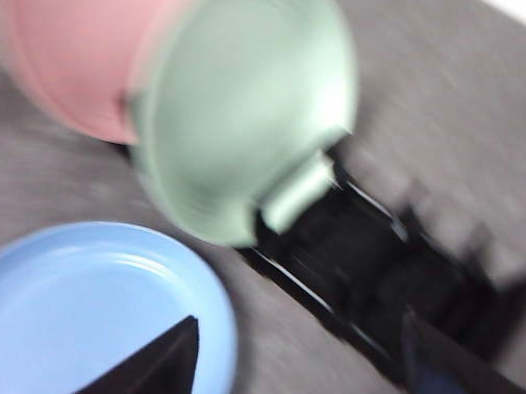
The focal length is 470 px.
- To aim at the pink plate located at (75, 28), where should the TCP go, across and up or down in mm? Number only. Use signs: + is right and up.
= (-173, 76)
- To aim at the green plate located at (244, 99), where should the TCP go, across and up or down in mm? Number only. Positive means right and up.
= (-42, 28)
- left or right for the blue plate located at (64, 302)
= left
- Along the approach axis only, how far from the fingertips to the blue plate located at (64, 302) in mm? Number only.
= 198
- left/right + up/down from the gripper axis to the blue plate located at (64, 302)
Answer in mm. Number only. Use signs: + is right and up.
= (-175, -113)
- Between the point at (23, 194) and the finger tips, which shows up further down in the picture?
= the finger tips
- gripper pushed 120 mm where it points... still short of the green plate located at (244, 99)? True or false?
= true
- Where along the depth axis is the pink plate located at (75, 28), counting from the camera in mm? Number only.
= 364
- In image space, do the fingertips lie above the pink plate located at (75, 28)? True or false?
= false
